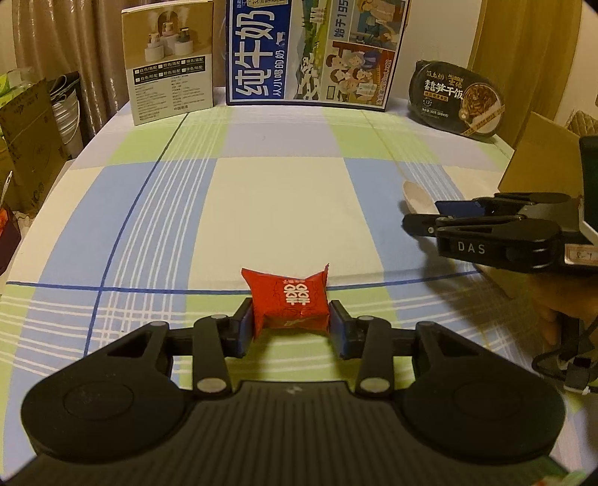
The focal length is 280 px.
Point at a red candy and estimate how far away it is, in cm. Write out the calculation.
Location: (289, 305)
Endpoints: (252, 303), (327, 300)
Span in the image = √((327 - 252)² + (303 - 300)²) = 75 px
Actual span ≈ 4.1 cm
Distance from the camera = focal length · actual span / span in the image = 280 · 4.1 / 75 = 15.3 cm
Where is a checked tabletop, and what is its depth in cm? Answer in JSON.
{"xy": [261, 194], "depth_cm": 25.8}
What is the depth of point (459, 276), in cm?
20.9
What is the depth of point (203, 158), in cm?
29.5
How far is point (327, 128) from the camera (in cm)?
37.1
